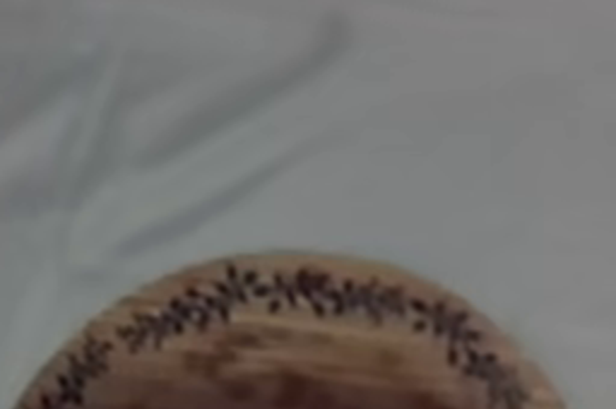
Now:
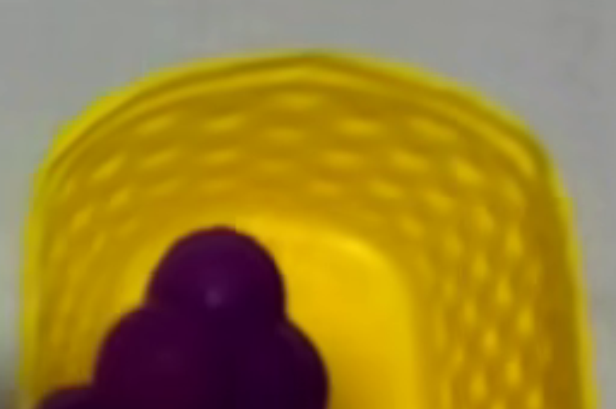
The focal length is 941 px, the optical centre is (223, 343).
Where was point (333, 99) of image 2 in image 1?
out of view
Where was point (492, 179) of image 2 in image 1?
out of view
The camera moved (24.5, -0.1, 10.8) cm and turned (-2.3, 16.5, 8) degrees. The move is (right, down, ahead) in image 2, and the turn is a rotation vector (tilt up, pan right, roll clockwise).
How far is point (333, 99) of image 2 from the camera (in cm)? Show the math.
Match in image 1: out of view, so can't triangulate
Depth ~ 32.1 cm
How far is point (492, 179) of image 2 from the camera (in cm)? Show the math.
Match in image 1: out of view, so can't triangulate
Depth ~ 32.7 cm
